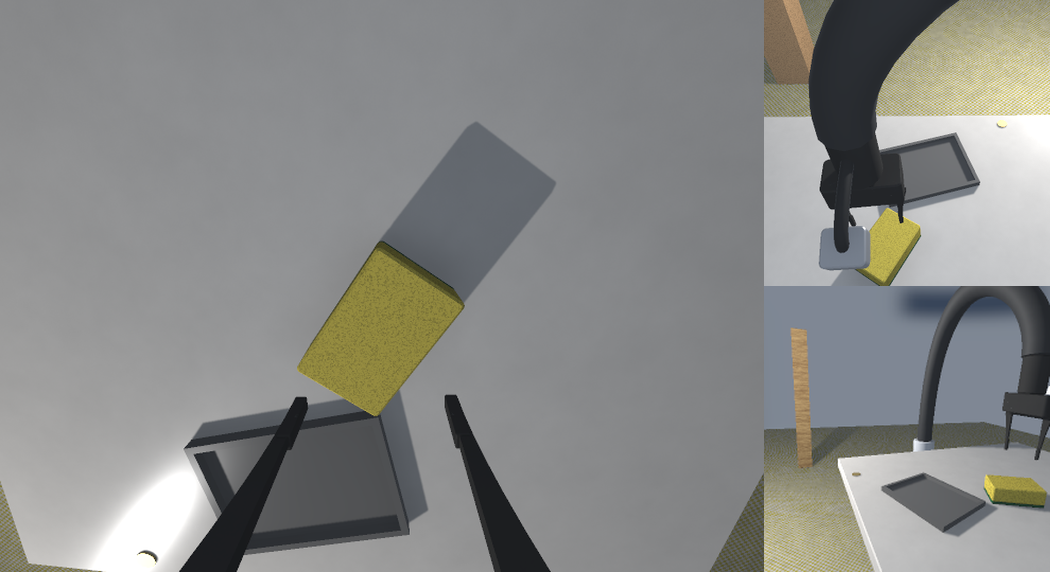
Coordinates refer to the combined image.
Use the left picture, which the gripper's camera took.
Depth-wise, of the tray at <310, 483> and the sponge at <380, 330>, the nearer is the sponge.
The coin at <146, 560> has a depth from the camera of 34.3 centimeters.
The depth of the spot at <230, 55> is 20.5 centimeters.
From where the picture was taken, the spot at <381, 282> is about 20.4 centimeters away.
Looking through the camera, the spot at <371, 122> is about 21.3 centimeters away.
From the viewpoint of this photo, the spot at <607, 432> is 27.6 centimeters away.
